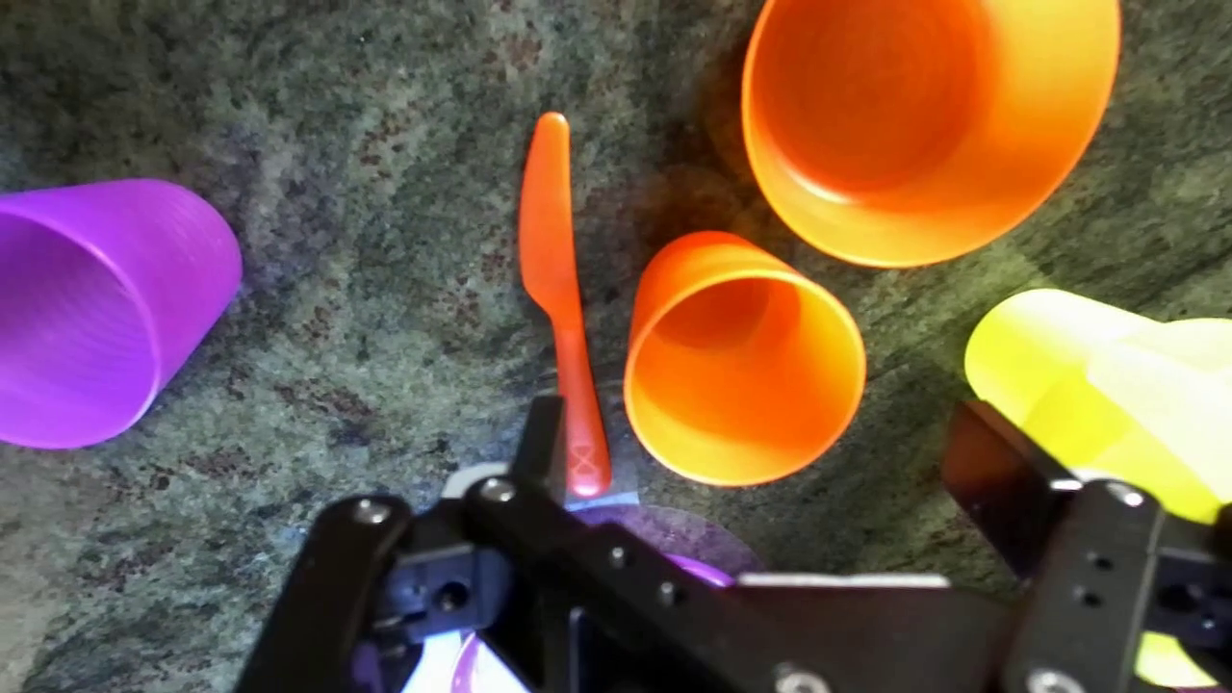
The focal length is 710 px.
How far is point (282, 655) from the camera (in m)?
0.08
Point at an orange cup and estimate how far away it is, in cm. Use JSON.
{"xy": [746, 375], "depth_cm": 28.9}
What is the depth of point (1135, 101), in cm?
27.6
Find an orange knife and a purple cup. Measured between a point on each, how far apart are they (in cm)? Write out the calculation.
Orange knife: at (569, 288), depth ~ 29.2 cm
Purple cup: at (105, 308), depth ~ 27.0 cm
Offset in the image plane ~ 17.6 cm
Depth offset = 29.2 - 27.0 = 2.2 cm
Straight-line distance = sqrt(offset in the image plane**2 + depth offset**2) = sqrt(17.6**2 + 2.2**2) = 17.7 cm
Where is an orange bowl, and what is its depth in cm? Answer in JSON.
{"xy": [924, 105], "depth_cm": 26.9}
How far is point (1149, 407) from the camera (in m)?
0.18
